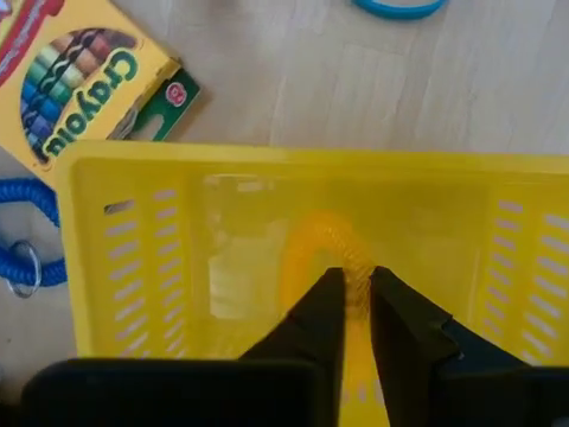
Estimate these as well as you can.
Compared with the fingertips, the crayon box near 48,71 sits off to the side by 11 centimetres left.
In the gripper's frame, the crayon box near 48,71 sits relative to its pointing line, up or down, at 6 centimetres up.
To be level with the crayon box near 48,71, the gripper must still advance 5 centimetres.
